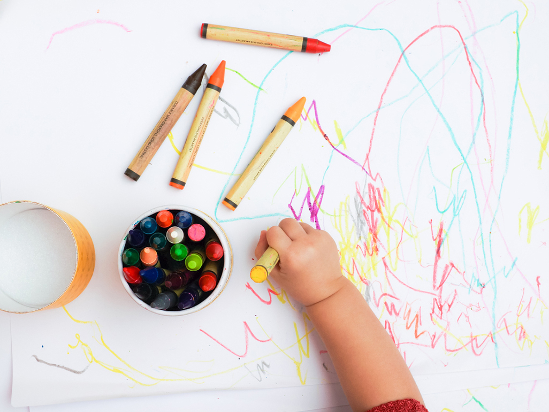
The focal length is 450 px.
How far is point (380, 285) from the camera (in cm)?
34.3
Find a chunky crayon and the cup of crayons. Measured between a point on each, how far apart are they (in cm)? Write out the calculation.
Chunky crayon: at (198, 127), depth ≈ 31.6 cm
Cup of crayons: at (175, 260), depth ≈ 26.9 cm
Offset in the image plane ≈ 8.8 cm
Depth offset = 31.6 - 26.9 = 4.7 cm
Distance = √(offset in the image plane² + depth offset²) = √(8.8² + 4.7²) = 10.0 cm
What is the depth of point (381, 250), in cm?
34.4
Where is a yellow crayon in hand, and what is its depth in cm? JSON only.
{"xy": [265, 265], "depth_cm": 27.6}
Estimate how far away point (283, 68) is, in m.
0.332
